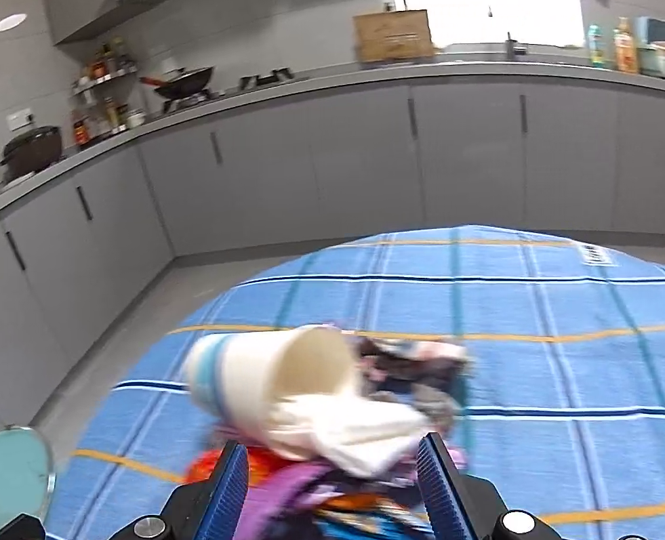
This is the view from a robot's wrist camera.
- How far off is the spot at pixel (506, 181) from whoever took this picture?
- ~1.58 metres.
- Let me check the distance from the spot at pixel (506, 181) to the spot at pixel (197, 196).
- ~1.36 metres.
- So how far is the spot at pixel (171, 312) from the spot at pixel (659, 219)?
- ~2.23 metres.
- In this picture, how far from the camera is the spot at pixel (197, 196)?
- ~1.89 metres.
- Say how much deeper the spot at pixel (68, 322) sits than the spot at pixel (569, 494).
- ~1.17 metres.
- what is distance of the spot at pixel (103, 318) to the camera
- ~1.55 metres.
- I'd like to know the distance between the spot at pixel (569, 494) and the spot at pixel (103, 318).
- ~1.75 metres.
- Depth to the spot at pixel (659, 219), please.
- ~1.46 metres.
